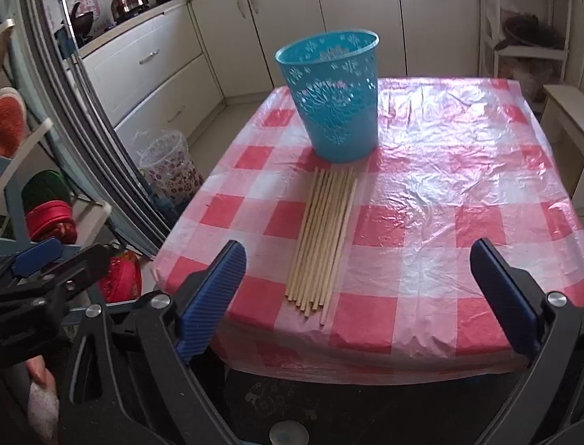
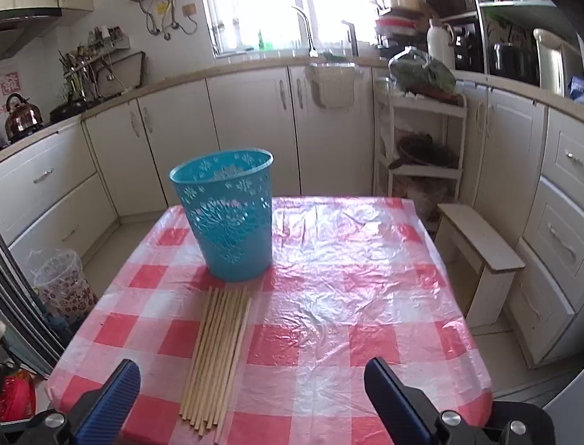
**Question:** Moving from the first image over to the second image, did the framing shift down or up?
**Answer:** up

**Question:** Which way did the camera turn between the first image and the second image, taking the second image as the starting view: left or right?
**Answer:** left

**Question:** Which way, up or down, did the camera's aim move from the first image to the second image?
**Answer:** up

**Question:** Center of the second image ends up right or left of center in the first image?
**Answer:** right

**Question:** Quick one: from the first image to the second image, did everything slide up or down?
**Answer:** down

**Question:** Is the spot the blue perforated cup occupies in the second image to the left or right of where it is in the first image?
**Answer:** left

